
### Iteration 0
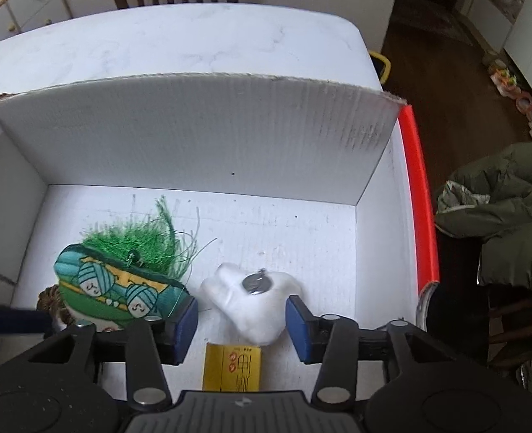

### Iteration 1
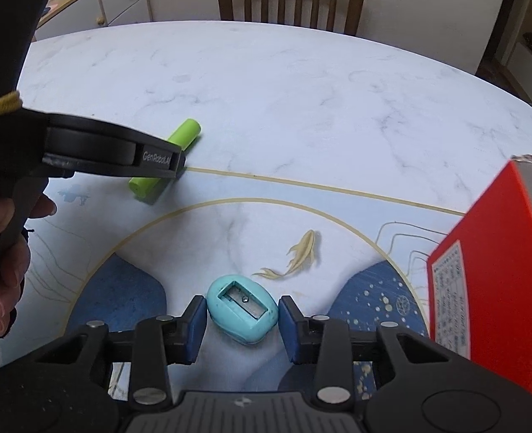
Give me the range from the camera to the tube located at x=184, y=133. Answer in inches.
The distance between the lens and the tube located at x=184, y=133 is 9.8 inches.
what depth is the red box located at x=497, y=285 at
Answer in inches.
The red box located at x=497, y=285 has a depth from the camera of 4.7 inches.
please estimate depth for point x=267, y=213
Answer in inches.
From where the picture was taken, point x=267, y=213 is about 8.9 inches away.
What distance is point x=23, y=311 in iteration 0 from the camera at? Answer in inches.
In camera coordinates, point x=23, y=311 in iteration 0 has a depth of 5.7 inches.
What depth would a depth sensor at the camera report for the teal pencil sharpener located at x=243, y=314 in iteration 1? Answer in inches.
The camera is separated from the teal pencil sharpener located at x=243, y=314 in iteration 1 by 5.3 inches.
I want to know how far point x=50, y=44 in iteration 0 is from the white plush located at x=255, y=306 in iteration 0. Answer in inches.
The distance separating point x=50, y=44 in iteration 0 and the white plush located at x=255, y=306 in iteration 0 is roughly 20.7 inches.
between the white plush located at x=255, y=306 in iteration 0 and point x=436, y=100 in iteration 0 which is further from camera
Of the white plush located at x=255, y=306 in iteration 0 and point x=436, y=100 in iteration 0, the one farther from the camera is point x=436, y=100 in iteration 0.
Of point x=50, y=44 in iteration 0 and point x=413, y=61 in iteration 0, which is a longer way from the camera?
Looking at point x=50, y=44 in iteration 0 and point x=413, y=61 in iteration 0, the one further back is point x=413, y=61 in iteration 0.
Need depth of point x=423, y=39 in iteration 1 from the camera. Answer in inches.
In camera coordinates, point x=423, y=39 in iteration 1 has a depth of 36.3 inches.
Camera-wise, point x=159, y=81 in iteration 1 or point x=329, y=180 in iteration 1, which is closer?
Between point x=159, y=81 in iteration 1 and point x=329, y=180 in iteration 1, the one closer to the camera is point x=329, y=180 in iteration 1.
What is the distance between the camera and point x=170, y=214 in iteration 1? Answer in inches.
Point x=170, y=214 in iteration 1 appears at a camera distance of 8.8 inches.
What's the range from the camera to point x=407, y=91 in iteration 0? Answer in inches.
Along the camera's viewing axis, point x=407, y=91 in iteration 0 is 56.2 inches out.
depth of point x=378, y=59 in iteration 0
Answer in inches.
The distance from the camera to point x=378, y=59 in iteration 0 is 42.5 inches.
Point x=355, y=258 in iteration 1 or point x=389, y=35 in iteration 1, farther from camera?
Comparing how far point x=355, y=258 in iteration 1 and point x=389, y=35 in iteration 1 are from the camera, the farther is point x=389, y=35 in iteration 1.
